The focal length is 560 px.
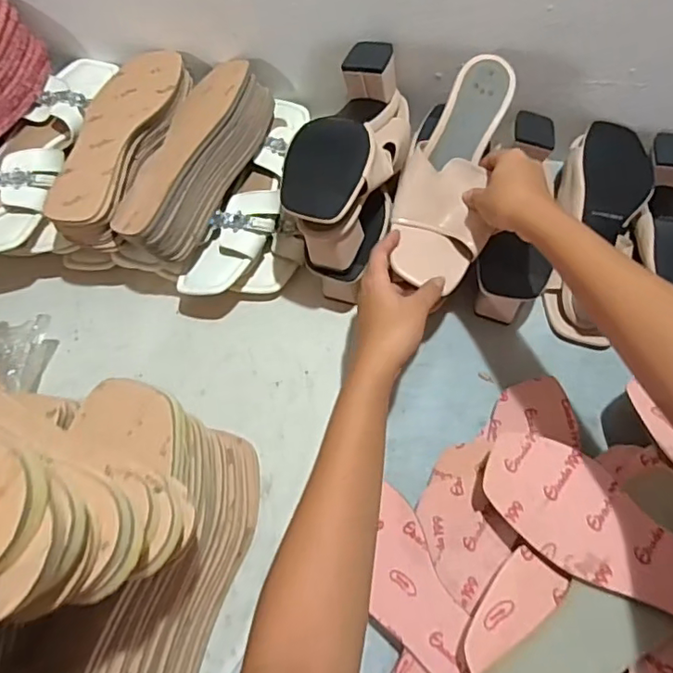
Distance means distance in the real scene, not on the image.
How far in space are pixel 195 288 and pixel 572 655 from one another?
461mm

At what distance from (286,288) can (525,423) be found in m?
0.295

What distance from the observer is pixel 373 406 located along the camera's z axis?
1.414ft

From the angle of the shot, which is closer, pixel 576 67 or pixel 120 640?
pixel 120 640

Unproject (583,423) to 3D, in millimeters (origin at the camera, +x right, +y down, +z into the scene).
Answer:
(261, 88, 591)

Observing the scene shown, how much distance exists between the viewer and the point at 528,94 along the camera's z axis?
23.69 inches

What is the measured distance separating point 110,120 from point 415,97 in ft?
1.122

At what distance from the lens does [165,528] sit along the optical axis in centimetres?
32.4

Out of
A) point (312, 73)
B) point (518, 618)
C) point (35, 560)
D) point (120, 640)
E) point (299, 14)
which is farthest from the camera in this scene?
point (312, 73)

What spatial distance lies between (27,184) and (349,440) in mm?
468

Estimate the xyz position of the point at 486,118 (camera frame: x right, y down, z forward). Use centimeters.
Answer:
(14.9, -21.6, 52.1)

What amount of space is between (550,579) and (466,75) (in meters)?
0.449

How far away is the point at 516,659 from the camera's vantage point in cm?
43.8

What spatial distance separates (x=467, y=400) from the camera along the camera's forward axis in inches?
23.58

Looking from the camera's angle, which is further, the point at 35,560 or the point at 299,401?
the point at 299,401

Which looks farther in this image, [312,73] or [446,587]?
[312,73]

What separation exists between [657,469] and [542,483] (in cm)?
9.6

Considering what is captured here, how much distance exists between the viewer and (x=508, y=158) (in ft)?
1.551

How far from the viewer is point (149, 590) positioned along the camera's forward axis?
0.411 metres

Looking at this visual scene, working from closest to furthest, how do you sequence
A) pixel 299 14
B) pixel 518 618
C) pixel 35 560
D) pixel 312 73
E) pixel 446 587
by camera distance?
1. pixel 35 560
2. pixel 518 618
3. pixel 446 587
4. pixel 299 14
5. pixel 312 73

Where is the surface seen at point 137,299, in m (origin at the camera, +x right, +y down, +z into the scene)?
(-0.232, -0.047, 0.673)

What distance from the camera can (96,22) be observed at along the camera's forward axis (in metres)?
0.643

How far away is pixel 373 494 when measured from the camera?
1.386ft
